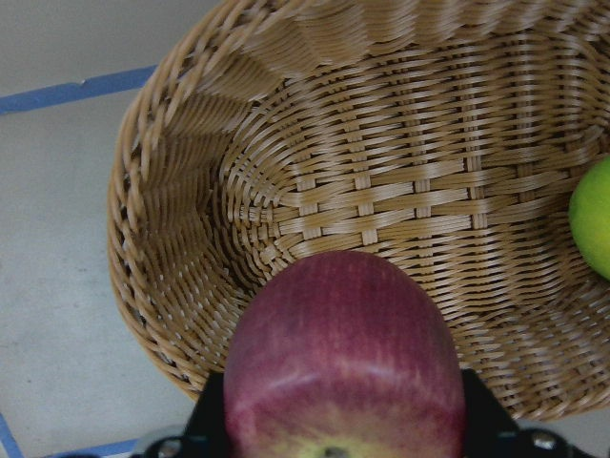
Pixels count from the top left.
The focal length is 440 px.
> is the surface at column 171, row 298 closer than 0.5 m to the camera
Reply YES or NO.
YES.
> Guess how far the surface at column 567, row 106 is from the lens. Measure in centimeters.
25.6
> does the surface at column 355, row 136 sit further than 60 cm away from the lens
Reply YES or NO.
NO.
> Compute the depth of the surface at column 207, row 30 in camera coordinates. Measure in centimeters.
17.8
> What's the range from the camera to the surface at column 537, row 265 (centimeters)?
27.8
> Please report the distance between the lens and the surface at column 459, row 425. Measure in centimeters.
11.4
